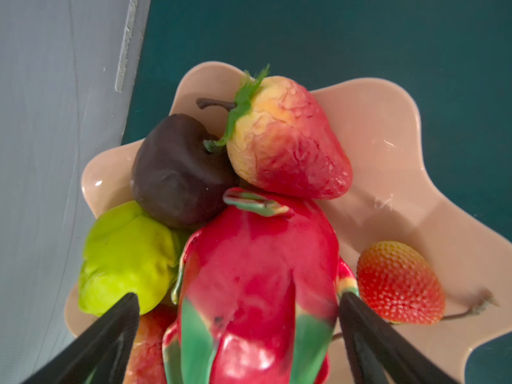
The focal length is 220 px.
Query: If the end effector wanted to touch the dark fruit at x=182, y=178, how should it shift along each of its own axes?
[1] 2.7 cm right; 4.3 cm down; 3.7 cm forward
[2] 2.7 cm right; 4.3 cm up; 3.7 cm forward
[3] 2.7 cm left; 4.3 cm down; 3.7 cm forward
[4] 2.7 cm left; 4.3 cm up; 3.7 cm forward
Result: [4] 2.7 cm left; 4.3 cm up; 3.7 cm forward
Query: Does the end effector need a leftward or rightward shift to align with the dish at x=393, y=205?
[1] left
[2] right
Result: [2] right
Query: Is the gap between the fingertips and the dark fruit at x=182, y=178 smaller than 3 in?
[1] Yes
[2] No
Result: [1] Yes
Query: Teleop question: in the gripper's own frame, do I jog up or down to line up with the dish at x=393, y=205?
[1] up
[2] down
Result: [1] up
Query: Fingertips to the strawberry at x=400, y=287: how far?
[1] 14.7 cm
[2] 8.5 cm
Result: [2] 8.5 cm
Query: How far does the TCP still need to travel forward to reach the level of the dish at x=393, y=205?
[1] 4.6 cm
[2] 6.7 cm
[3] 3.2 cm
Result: [1] 4.6 cm
